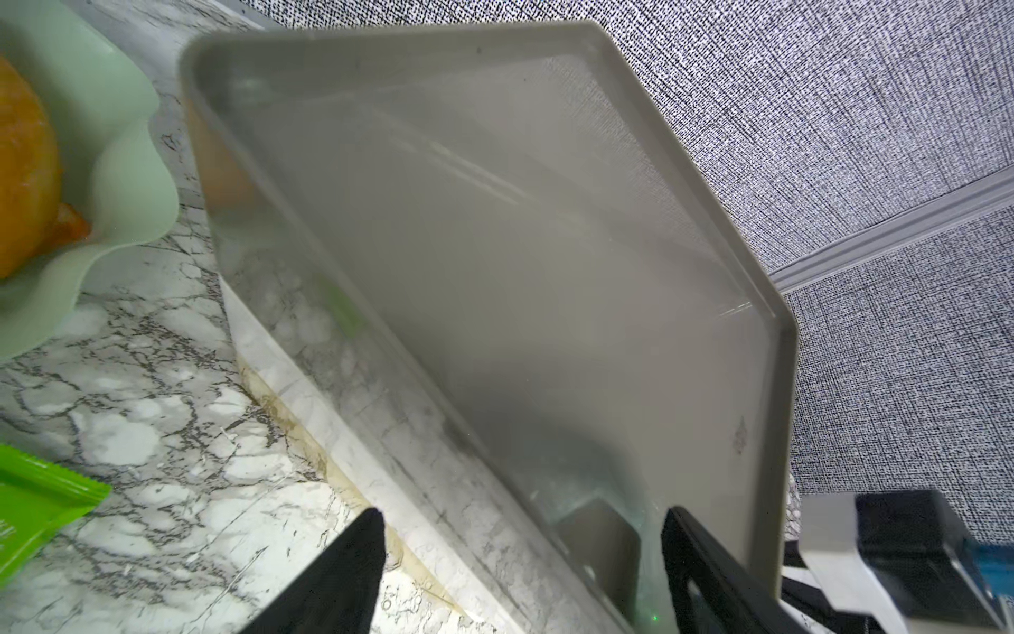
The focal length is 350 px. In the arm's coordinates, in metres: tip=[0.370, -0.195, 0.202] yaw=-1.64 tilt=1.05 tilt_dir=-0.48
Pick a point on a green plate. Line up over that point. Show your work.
Green plate: at (96, 93)
Where the gripper would land: (487, 518)
Offset right in the picture: about -0.178 m
Offset up in the picture: about 0.195 m
Picture right, in the arm's axes = (cos(yaw), sin(yaw)) = (cos(-1.64), sin(-1.64)) = (-0.069, -0.998)
Picture up, in the arm's axes = (-sin(yaw), cos(yaw)) = (0.998, -0.069)
Move = offset right * picture right + offset up * picture up = -0.178 * (-0.069, -0.998) + 0.195 * (0.998, -0.069) = (0.207, 0.164) m
Target = tip + move = (0.370, -0.195) + (0.207, 0.164) = (0.577, -0.031) m
Length of the move = sqrt(0.207^2 + 0.164^2) = 0.264 m
Lined up before moving (within 0.02 m)? 0.264 >= 0.02, so no
